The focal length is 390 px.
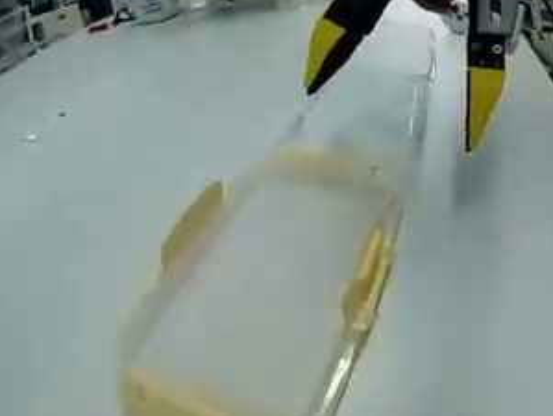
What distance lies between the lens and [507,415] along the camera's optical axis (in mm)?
131

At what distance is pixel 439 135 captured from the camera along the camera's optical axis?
12.11 inches

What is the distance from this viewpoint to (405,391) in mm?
148

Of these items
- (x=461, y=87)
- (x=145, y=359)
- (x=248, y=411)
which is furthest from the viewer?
(x=461, y=87)

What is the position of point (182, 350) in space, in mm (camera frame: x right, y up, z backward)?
(-46, -67, -174)

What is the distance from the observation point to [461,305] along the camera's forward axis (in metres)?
0.179

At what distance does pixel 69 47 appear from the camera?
0.837 meters

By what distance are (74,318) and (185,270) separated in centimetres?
7.1

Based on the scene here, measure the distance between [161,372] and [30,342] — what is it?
90 millimetres

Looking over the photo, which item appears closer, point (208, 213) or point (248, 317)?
point (248, 317)

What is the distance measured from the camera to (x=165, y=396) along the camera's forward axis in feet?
0.487

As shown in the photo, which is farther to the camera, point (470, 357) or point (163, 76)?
point (163, 76)

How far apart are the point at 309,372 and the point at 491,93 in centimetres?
17.6

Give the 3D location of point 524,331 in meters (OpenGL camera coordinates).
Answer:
(0.125, -0.059, -0.161)

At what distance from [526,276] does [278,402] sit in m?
0.153

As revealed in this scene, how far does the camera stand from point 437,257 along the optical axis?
20.5cm

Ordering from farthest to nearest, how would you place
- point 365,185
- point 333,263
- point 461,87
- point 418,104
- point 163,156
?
point 461,87 > point 418,104 > point 163,156 > point 365,185 > point 333,263

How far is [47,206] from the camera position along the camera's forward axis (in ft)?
0.937

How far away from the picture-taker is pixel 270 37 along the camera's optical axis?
57.4 centimetres

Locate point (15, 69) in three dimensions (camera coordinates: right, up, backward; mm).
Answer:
(-681, 387, -819)

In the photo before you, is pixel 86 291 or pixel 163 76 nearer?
pixel 86 291

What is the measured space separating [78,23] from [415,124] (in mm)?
3013

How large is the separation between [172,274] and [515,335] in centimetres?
18.5
